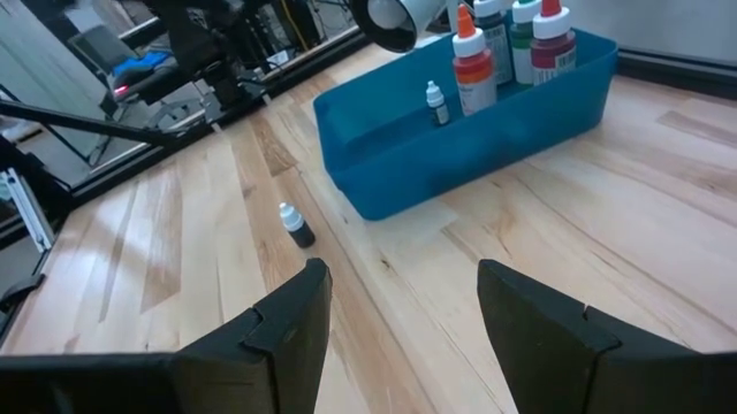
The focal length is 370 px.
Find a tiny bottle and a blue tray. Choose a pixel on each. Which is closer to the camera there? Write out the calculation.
Tiny bottle: pixel (293, 220), depth ≈ 33.9 cm
Blue tray: pixel (397, 160), depth ≈ 30.2 cm
Depths: 30.2 < 33.9
Answer: blue tray
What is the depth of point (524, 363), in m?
0.081
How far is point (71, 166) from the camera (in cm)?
340.4
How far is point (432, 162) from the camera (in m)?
0.311
